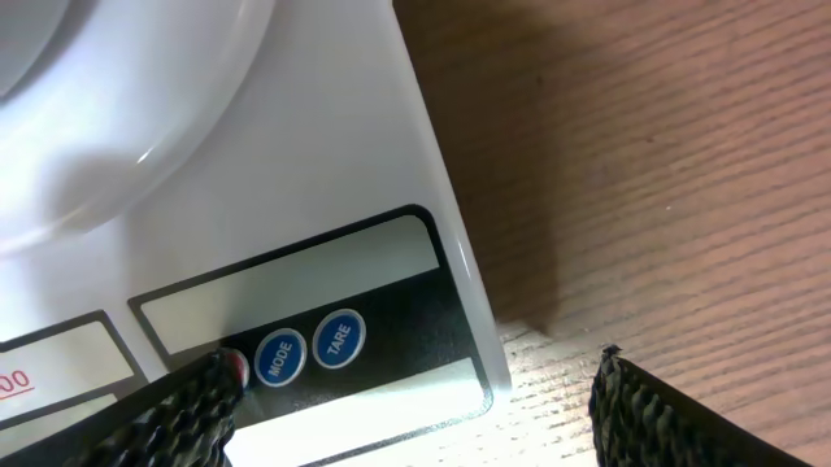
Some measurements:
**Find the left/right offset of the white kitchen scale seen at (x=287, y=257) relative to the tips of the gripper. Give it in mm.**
Left: 27 mm.

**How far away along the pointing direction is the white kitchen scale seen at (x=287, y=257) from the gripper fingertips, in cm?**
About 0.7 cm.

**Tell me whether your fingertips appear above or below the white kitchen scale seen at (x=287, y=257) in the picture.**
Below.

